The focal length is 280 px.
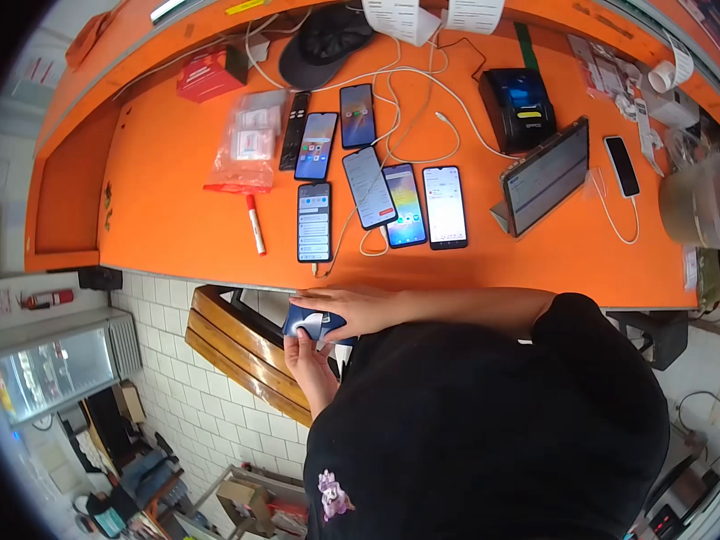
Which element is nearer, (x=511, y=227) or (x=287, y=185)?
(x=511, y=227)

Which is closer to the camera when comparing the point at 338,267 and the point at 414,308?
the point at 414,308

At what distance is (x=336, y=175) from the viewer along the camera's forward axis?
1.790 ft

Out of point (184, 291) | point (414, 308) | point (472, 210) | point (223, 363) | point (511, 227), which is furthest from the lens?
point (184, 291)

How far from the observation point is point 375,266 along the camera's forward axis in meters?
0.534

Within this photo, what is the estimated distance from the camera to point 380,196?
518 millimetres

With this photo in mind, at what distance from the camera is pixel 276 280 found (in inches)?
22.89

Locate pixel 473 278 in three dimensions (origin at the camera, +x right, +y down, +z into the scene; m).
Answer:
(0.218, 0.016, 0.502)

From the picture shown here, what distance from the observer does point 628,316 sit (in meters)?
0.915

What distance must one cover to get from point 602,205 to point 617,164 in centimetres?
13.2

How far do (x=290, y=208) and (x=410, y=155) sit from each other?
270mm

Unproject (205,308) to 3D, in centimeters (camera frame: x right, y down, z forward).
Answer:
(-63.9, 15.4, 100.1)

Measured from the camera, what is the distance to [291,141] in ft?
1.800

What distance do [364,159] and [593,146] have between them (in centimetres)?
54.8

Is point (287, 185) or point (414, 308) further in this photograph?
point (287, 185)

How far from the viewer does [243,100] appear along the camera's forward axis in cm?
55.3

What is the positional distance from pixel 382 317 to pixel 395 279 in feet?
0.490

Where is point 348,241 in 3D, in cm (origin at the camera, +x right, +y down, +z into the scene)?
(-2.3, -5.6, 54.3)

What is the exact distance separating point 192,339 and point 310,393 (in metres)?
0.955

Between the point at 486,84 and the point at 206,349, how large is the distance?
1305mm

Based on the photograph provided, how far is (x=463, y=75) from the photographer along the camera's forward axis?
475mm

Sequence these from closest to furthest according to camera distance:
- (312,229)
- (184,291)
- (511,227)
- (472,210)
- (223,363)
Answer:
(511,227) < (472,210) < (312,229) < (223,363) < (184,291)

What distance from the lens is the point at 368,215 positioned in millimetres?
528
